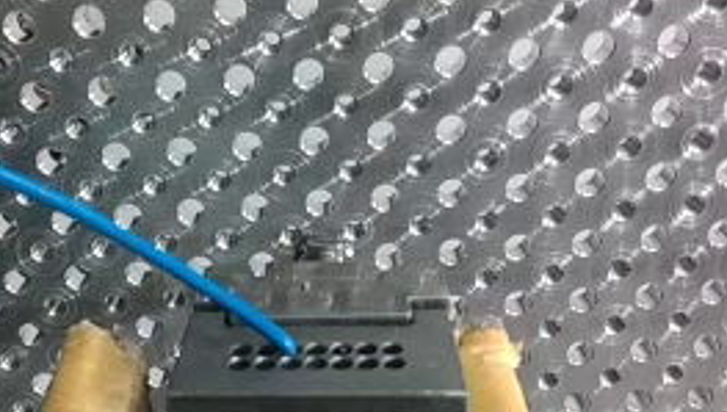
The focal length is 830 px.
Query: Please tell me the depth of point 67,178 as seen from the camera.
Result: 243 mm.
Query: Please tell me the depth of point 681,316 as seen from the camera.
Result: 273 mm.
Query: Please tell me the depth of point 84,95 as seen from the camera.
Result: 234 mm.
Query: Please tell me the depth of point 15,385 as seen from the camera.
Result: 271 mm.
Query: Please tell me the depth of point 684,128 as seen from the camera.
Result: 247 mm.
